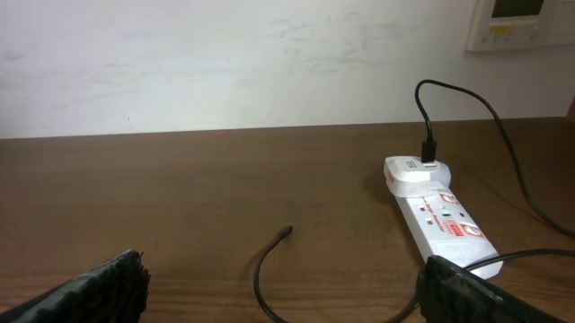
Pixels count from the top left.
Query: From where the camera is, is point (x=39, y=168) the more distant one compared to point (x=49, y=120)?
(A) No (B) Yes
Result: A
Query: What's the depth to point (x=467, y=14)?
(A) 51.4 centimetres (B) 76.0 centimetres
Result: A
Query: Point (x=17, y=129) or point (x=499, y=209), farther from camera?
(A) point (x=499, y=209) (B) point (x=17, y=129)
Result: B
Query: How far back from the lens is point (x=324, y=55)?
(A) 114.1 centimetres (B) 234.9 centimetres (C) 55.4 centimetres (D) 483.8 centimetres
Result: C
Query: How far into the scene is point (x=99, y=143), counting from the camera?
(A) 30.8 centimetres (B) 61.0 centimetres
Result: B
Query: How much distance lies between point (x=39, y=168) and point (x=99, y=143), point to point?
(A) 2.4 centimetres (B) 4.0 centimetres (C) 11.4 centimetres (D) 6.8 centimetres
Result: C
